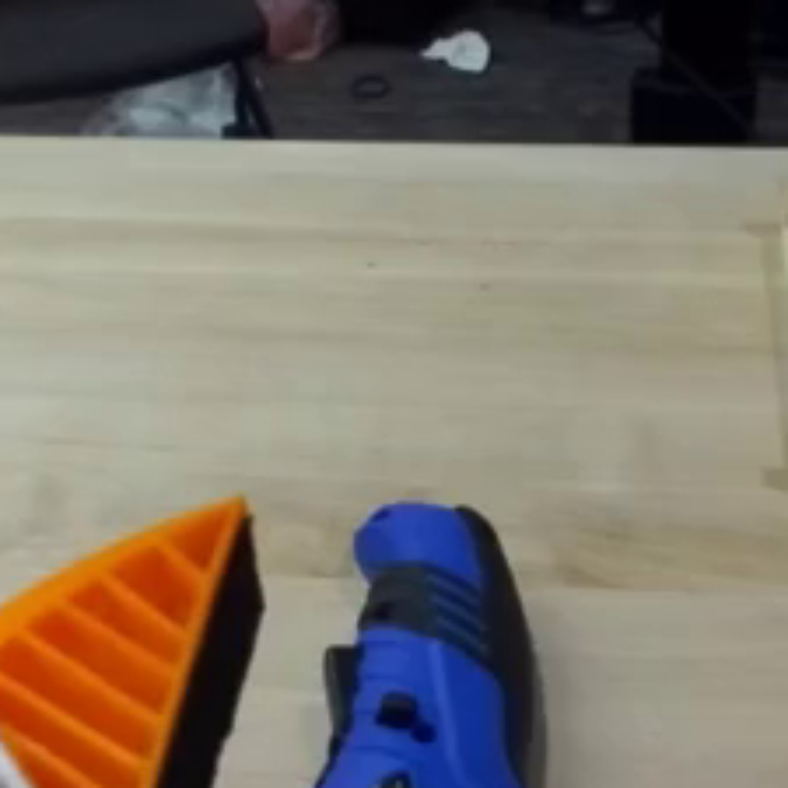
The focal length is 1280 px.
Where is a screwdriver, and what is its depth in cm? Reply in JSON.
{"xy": [422, 765], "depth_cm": 30.0}
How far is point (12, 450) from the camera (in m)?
0.461
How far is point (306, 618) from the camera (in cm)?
39.5
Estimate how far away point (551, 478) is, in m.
0.444
